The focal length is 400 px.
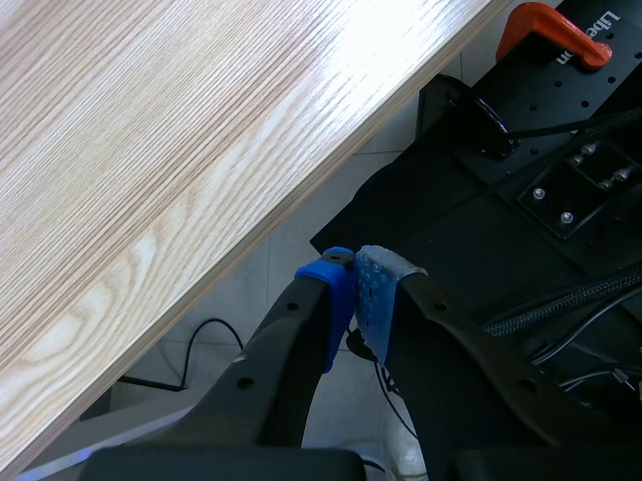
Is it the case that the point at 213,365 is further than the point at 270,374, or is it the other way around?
the point at 213,365

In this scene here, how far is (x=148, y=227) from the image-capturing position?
186mm

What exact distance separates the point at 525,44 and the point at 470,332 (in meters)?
0.39

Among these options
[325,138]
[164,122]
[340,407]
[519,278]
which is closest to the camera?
[325,138]

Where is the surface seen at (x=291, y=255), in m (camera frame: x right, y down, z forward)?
(-0.086, 0.019, 1.029)

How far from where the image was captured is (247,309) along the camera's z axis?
1.05 meters

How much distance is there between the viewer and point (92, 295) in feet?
0.62

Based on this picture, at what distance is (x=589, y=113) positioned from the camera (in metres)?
0.34

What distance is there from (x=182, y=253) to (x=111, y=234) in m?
0.04

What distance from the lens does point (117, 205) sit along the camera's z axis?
0.19m

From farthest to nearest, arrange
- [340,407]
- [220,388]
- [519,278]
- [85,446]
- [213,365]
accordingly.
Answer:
1. [213,365]
2. [340,407]
3. [85,446]
4. [519,278]
5. [220,388]

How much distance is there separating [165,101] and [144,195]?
4.8 cm

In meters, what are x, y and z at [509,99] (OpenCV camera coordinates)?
(0.170, -0.136, 0.359)

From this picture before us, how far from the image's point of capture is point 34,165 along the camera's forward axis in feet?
0.69

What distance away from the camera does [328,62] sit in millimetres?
172

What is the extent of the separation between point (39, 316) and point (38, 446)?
6.6 centimetres

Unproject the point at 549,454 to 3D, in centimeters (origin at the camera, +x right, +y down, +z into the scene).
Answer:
(2.4, 2.3, 4.2)

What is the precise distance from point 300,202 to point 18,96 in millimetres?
176

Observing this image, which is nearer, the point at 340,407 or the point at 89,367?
the point at 89,367

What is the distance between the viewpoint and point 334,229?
406 millimetres

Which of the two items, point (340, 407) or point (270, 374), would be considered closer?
point (270, 374)

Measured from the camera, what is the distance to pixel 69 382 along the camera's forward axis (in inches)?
7.39

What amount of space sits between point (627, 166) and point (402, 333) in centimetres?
30.8
